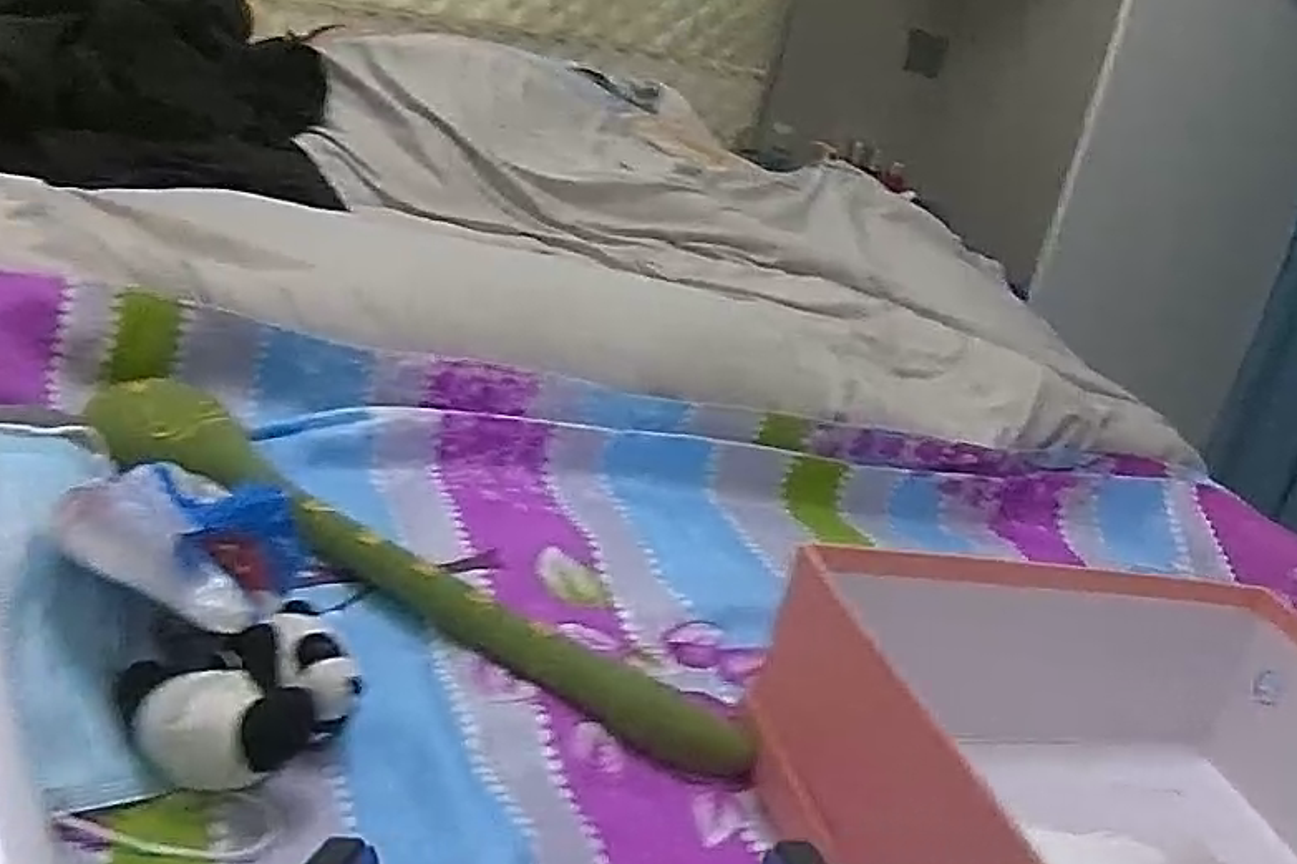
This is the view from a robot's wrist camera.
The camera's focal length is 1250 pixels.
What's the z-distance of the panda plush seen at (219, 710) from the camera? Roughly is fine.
51 cm
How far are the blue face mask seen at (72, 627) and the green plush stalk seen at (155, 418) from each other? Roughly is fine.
24 cm
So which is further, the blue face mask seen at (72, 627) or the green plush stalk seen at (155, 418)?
the green plush stalk
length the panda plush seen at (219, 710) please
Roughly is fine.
11 cm
